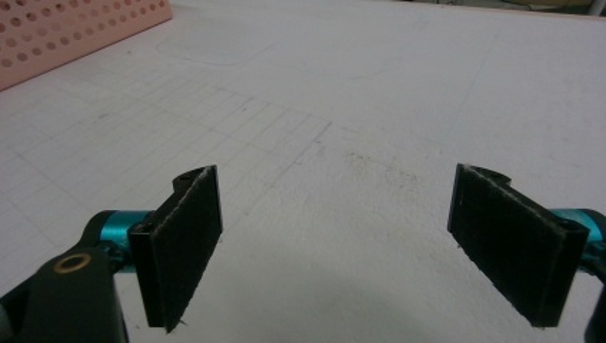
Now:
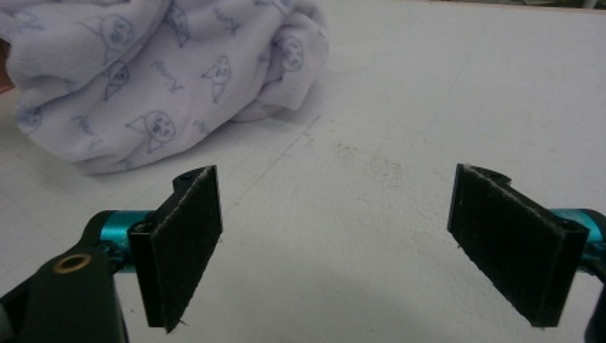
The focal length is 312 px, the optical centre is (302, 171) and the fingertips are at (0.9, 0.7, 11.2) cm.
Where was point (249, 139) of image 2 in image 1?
[258, 145]
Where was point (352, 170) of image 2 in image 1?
[366, 181]
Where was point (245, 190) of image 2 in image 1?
[254, 200]
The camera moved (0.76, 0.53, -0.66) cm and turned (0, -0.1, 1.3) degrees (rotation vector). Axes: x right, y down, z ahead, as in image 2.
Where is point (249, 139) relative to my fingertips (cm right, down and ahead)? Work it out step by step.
Same point in image 1: (258, 145)
Lens distortion: small
With the camera's turn undone = (258, 145) rotated by (0, 0.1, -1.3) degrees = (258, 146)
Shift in x = 258 − 249 = 9 px, too small to triangulate
Depth ≈ 22.1 cm
Right of the camera = (x − centre x) × depth / focal length = (249 − 302) × 22.1 / 312 = -3.8 cm
Down from the camera = (y − centre y) × depth / focal length = (139 − 171) × 22.1 / 312 = -2.3 cm
From the fingertips = (right, down, depth) − fingertips = (-3.8, -2.3, 22.1) − (0.9, 0.7, 11.2) = (-4.7, -3.0, 10.9) cm
Would the fingertips close on that exact spot? no
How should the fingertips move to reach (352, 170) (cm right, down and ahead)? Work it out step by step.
Same point in image 1: (366, 181)
Lens distortion: small
With the camera's turn undone = (366, 181) rotated by (0, 0.1, -1.3) degrees = (367, 180)
Shift in x = 367 − 352 = 15 px
Pixels from centre = 367 − 302 = 65 px
Depth = (focal length × move right − pixels from centre × move ahead) / shift = (312 × 0.76 − 65 × (-0.66)) / 15 = (237.12 − (-42.9)) / 15 = 280.02 / 15 = 18.7 cm
Right of the camera = (x − centre x) × depth / focal length = (352 − 302) × 18.7 / 312 = 3.0 cm
Down from the camera = (y − centre y) × depth / focal length = (170 − 171) × 18.7 / 312 = -0.1 cm
From the fingertips = (right, down, depth) − fingertips = (3.0, -0.1, 18.7) − (0.9, 0.7, 11.2) = (2.1, -0.8, 7.5) cm
Would the fingertips close on that exact spot? no
